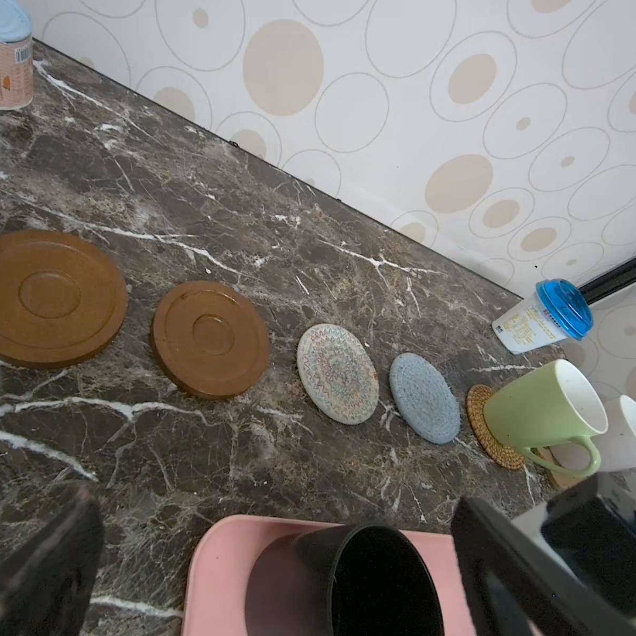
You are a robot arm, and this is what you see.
Relative to the claw's center line in the wrist camera, how far up or down is the black cup?
Down: 18.3 centimeters
The gripper tips — how far from the blue-grey coaster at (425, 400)?
38.0 centimeters
need to line up on the pink rectangular tray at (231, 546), how much each way
Left: 3.3 centimeters / down: 16.0 centimeters
How far past the fingertips, in the pointing direction, is the black cup?
8.6 centimeters
Ignoring left-right and up-down, how far ahead of the fingers along the gripper's pointing direction is the pink rectangular tray?
9.4 centimeters
